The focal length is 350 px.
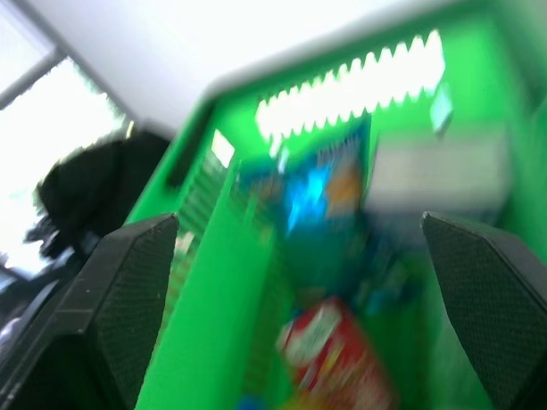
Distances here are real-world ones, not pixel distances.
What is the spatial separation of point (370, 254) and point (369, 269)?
1.5 centimetres

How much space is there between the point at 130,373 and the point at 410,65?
262mm

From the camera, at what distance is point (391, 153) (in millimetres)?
269

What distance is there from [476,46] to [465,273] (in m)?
0.211

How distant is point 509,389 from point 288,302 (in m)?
0.275

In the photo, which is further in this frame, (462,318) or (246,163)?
(246,163)

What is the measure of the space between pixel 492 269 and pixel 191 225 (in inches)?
8.71

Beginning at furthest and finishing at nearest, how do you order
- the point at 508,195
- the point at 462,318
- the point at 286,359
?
the point at 286,359, the point at 508,195, the point at 462,318

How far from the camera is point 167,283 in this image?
0.093 meters

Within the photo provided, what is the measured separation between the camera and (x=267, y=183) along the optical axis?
1.078ft

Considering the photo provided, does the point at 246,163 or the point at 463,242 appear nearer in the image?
the point at 463,242

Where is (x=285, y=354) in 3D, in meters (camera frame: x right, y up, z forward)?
(0.009, -0.119, 0.278)

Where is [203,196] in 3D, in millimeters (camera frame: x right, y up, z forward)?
(-57, 7, 284)

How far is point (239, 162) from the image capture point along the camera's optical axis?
33.2cm

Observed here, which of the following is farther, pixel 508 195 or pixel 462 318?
pixel 508 195

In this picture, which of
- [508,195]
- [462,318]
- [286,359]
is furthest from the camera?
[286,359]

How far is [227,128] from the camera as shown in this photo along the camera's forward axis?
32.4 centimetres

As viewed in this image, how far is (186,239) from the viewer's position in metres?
0.259

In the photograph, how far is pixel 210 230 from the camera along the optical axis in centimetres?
28.0

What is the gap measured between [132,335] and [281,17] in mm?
595

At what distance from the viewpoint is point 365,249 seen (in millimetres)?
280

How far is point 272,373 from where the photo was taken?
287 mm

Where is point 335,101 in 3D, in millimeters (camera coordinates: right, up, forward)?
(51, 85, 289)
